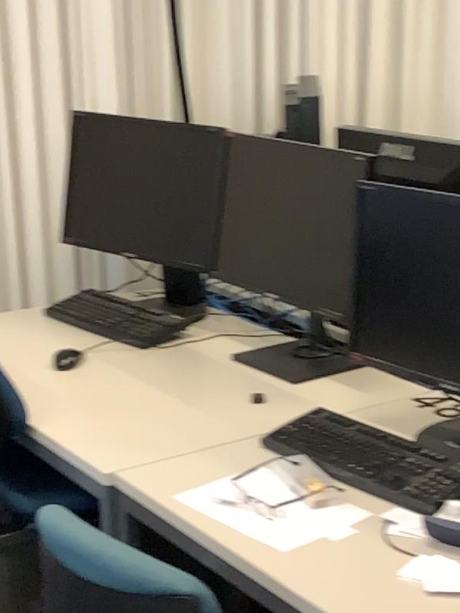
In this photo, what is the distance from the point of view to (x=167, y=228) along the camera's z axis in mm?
3150

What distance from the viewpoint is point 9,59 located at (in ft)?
11.5

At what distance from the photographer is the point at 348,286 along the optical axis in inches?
98.1

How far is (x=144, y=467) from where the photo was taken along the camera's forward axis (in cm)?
229

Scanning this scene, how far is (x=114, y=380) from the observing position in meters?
2.78

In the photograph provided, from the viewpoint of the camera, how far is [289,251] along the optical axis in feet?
9.11

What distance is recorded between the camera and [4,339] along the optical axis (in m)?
3.09

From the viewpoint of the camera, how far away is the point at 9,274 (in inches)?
144
